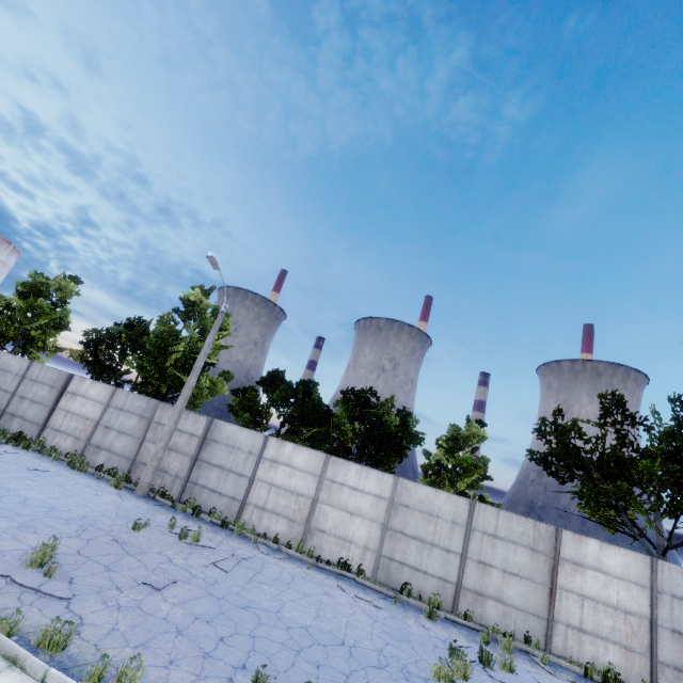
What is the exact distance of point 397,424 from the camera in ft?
63.1

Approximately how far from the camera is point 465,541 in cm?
1233

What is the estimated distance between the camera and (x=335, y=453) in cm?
1836

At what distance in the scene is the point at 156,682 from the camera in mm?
4969

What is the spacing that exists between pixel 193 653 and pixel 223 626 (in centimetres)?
111

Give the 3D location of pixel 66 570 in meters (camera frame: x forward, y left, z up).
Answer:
(7.07, 5.69, -4.74)

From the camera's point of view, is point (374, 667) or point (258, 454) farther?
point (258, 454)

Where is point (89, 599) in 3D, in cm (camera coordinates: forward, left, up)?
(637, 471, -481)

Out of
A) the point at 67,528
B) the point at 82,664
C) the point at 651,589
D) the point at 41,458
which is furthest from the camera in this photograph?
the point at 41,458

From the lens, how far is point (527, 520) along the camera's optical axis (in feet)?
40.2

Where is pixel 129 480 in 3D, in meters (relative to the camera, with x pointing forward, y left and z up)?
(15.30, 9.49, -6.24)

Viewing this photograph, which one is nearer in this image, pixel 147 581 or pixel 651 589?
pixel 147 581

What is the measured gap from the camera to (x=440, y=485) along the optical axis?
58.2 ft

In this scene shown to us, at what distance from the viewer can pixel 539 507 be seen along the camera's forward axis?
75.6 m

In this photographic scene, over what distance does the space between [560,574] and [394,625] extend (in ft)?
21.1

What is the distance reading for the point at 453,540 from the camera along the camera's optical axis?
40.9ft

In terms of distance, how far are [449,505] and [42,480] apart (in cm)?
1470

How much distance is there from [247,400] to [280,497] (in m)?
5.58

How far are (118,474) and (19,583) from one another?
33.1 ft

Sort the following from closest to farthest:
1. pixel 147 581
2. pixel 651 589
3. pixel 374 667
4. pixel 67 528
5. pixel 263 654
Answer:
pixel 263 654 < pixel 374 667 < pixel 147 581 < pixel 67 528 < pixel 651 589

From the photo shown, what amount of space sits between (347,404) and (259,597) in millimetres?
11999

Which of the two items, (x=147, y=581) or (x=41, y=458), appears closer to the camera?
(x=147, y=581)

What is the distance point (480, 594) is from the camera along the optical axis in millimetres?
11781
